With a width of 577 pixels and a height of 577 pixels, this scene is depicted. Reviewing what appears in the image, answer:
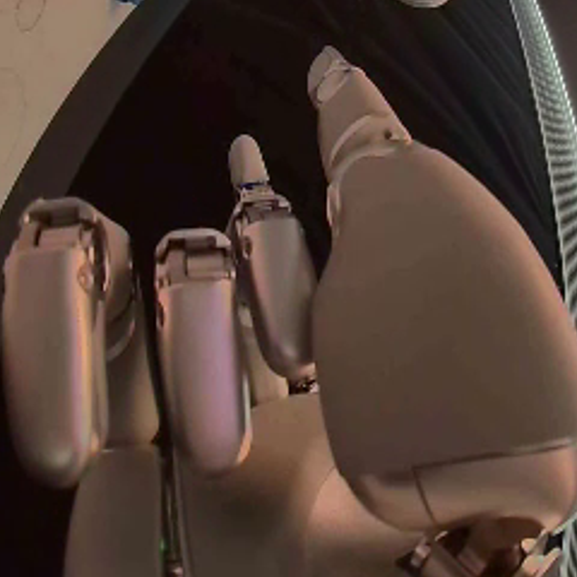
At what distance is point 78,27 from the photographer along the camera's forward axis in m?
0.182

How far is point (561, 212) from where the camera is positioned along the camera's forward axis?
3.866 feet

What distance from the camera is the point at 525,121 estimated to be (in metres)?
1.288

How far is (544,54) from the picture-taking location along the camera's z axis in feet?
4.949

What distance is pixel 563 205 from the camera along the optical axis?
1176 mm

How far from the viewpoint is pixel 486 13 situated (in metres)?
1.506

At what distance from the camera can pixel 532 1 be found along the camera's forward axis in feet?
5.591

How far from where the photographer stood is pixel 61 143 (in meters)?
0.250
